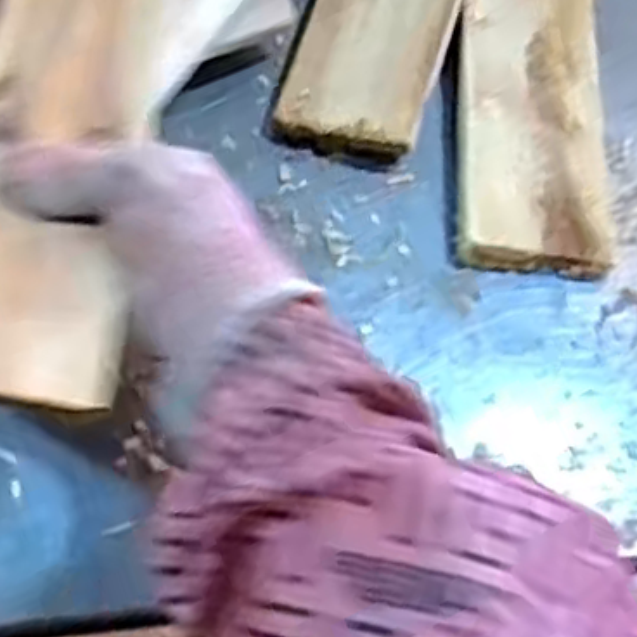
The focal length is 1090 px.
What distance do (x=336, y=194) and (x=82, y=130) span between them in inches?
6.71

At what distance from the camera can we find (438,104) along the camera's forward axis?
0.62 metres

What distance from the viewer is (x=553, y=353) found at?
0.57 metres

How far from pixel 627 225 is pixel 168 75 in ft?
0.86

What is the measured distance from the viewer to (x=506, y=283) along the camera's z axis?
57.5 cm

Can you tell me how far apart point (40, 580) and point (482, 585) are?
10.07 inches

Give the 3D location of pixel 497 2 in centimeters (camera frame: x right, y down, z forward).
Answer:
(10.5, -18.5, 62.5)

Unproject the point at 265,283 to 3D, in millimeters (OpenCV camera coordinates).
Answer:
(-20, -14, 405)

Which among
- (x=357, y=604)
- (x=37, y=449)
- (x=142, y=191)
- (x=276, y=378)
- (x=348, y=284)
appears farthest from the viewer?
(x=348, y=284)

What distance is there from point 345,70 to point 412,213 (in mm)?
88

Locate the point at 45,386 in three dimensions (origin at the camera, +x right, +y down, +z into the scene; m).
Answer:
(-0.100, 0.025, 0.402)

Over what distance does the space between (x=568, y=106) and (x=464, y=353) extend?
15.8 centimetres

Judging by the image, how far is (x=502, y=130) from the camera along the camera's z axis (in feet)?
1.96

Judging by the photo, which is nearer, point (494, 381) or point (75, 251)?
point (75, 251)

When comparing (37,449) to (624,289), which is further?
(624,289)

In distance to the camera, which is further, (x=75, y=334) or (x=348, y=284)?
(x=348, y=284)

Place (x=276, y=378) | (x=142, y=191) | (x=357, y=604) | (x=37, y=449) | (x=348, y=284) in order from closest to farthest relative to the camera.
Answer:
1. (x=357, y=604)
2. (x=276, y=378)
3. (x=142, y=191)
4. (x=37, y=449)
5. (x=348, y=284)

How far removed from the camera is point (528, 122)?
60.3 centimetres

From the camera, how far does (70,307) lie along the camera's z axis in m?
0.42

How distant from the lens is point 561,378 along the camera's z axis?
1.842ft

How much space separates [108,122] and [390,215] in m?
0.18

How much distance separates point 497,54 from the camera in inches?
24.22

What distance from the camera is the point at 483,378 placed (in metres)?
0.56
